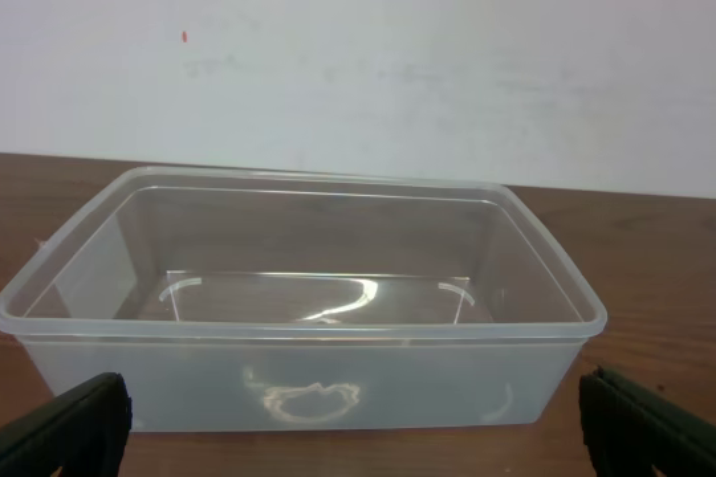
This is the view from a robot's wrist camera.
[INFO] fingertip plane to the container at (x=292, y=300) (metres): 0.245
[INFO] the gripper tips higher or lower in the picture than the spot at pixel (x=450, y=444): higher
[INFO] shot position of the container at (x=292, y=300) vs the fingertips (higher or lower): higher
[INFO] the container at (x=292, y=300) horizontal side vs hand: left
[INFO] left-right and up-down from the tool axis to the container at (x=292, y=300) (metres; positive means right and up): (-0.070, -0.142)
